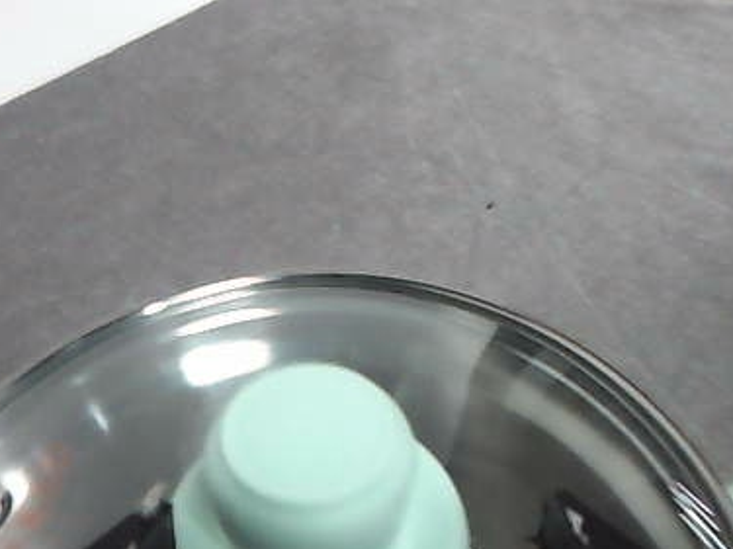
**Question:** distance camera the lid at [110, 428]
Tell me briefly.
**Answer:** From where the picture was taken, the lid at [110, 428] is about 19.6 cm away.

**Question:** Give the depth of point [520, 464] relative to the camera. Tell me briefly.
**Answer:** In this image, the depth of point [520, 464] is roughly 20.6 cm.

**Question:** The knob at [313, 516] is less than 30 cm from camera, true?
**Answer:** Yes.

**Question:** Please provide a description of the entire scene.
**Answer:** A rounded, transparent lid with a pale green knob fills the lower part of the view, and bright reflections appear on its shiny surface. Behind it lies a plain grey surface with a small dark speck. A white area is visible in the upper left corner.

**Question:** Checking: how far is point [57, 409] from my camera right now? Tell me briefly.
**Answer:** The distance between the lens and point [57, 409] is 18.9 cm.

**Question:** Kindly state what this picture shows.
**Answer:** The picture shows a close view of a clear lid with a pale green knob against a grey surface.

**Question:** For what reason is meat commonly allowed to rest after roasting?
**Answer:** Resting helps the meat retain its juices when it is carved.

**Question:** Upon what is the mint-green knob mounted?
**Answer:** On a transparent lid.

